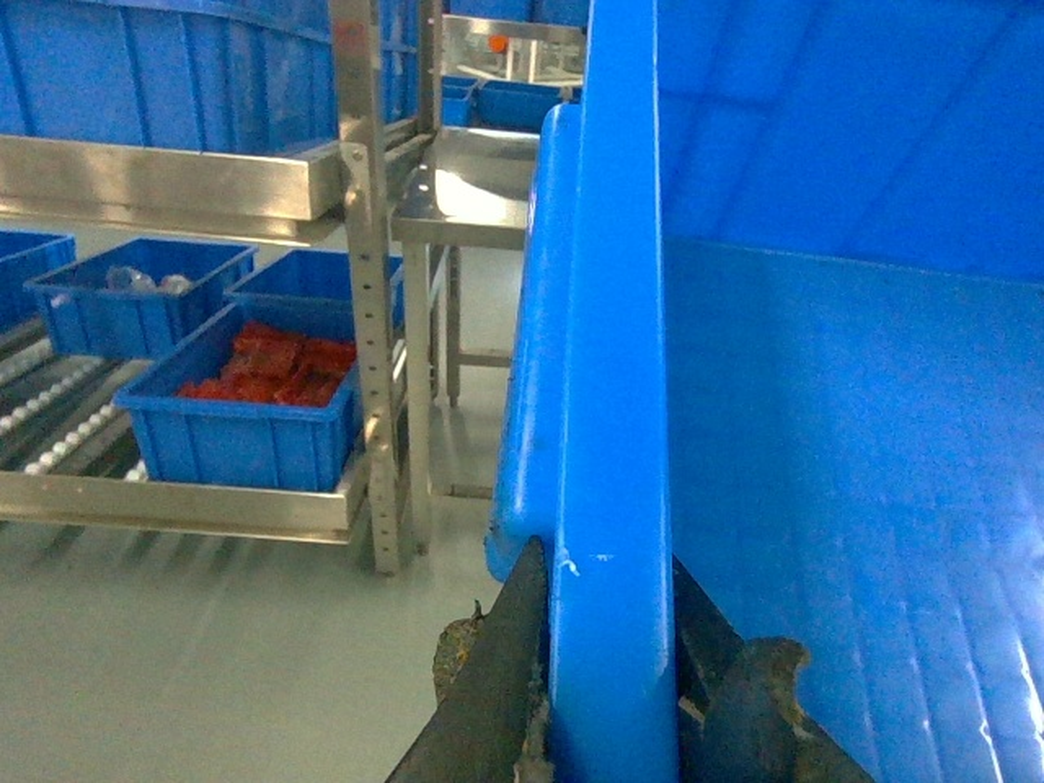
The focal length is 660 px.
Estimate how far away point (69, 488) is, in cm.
106.3
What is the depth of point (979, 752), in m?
0.215
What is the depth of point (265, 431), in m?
1.034
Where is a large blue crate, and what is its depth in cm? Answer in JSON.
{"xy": [180, 74], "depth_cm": 71.9}
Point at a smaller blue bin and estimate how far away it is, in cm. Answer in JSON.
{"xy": [30, 256], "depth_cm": 164.0}
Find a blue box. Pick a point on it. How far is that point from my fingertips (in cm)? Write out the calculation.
Where the fingertips would meet: pixel (596, 554), depth ≈ 10.0 cm
Blue box: pixel (92, 318), depth ≈ 143.3 cm
Forward = object depth - fingertip depth = 143.3 - 10.0 = 133.3 cm
Right of the fingertips ≈ -98.6 cm
Down from the fingertips ≈ -21.1 cm
Distance = √(forward² + right² + down²) = √(133.3² + (-98.6)² + (-21.1)²) = 167.1 cm
